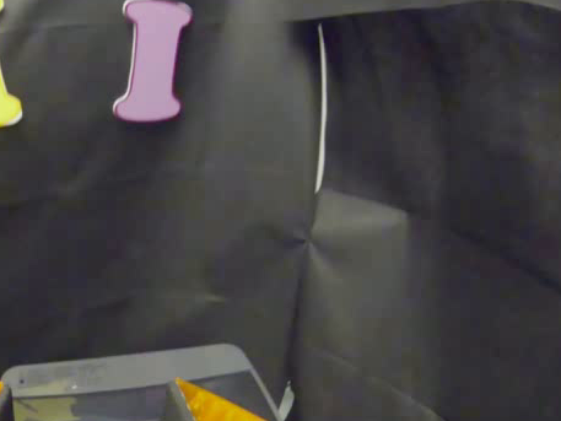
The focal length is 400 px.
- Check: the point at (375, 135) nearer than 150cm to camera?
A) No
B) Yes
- B
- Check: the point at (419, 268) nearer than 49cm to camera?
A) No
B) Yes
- A
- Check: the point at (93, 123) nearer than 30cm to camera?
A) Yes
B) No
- B
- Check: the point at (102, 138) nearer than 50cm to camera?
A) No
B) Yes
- A
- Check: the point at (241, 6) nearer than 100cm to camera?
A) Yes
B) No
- A
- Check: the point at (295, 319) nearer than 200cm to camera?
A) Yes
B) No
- A
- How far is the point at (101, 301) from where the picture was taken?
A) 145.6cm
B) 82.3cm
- B
